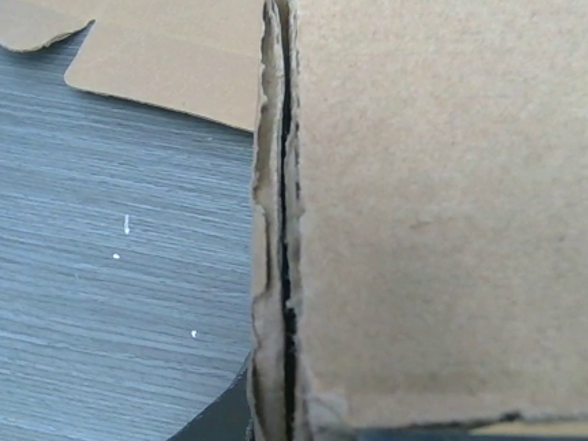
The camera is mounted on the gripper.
aligned with the cardboard located at (173,36) within 3.3 centimetres?
no
What's the camera depth reading for the cardboard located at (173,36)?
30.5 centimetres
